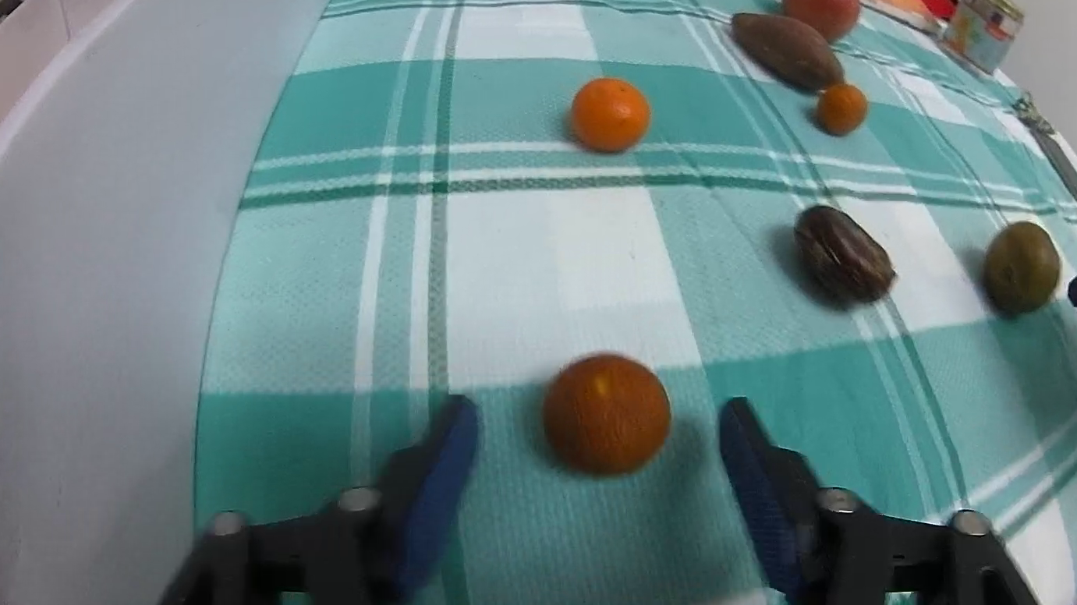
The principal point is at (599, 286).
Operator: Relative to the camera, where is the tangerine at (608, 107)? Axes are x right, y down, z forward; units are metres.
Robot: (0.005, -0.068, 0.182)
